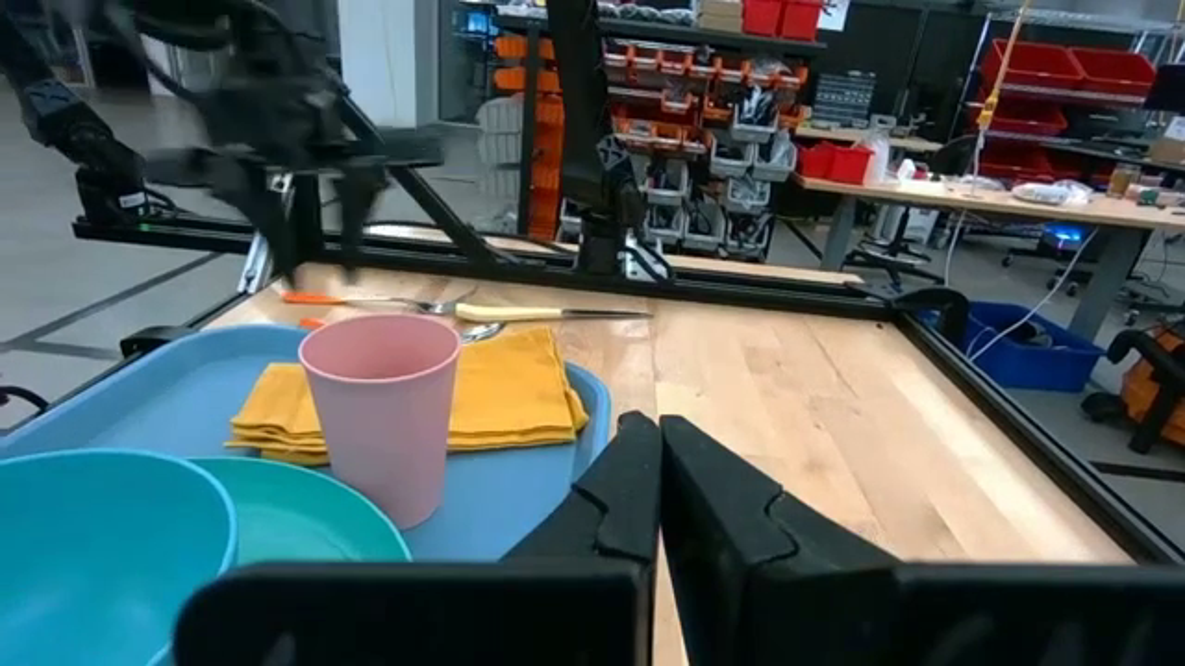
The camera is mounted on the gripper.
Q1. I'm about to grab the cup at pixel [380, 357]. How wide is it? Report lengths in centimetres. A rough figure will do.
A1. around 7 cm

